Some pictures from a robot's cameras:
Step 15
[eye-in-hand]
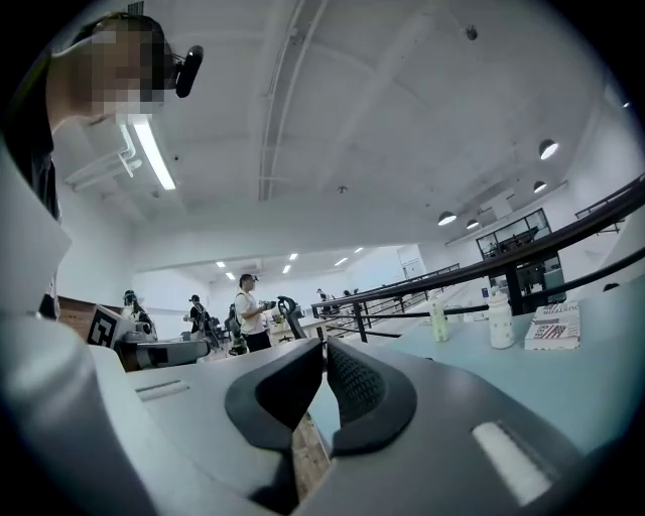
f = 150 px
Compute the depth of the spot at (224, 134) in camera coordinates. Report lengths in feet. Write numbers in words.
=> five feet
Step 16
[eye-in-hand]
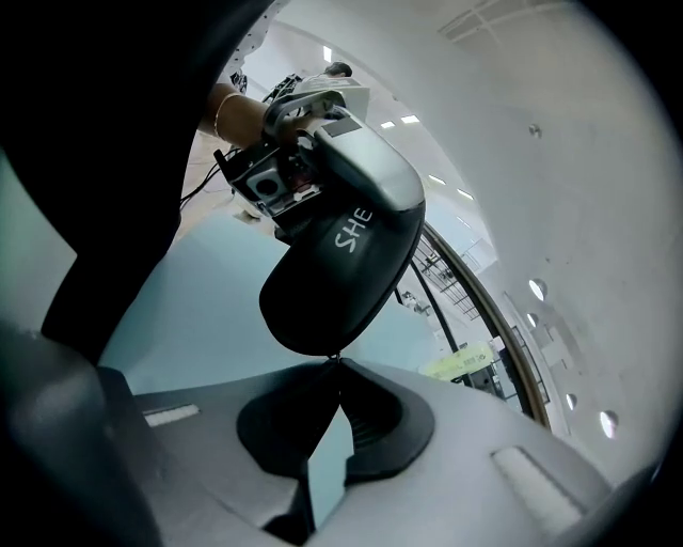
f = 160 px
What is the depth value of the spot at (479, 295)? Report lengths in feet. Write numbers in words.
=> two feet
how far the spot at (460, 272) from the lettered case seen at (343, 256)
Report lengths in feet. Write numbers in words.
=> three feet
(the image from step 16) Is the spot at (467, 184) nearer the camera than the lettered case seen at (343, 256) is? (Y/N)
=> N
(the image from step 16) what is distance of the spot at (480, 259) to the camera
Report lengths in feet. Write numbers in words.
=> fourteen feet
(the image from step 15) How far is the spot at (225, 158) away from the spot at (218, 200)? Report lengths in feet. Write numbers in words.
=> four feet
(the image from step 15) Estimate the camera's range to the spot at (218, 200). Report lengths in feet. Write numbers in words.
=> nine feet
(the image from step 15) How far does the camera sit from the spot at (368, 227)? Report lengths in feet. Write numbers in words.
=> thirteen feet
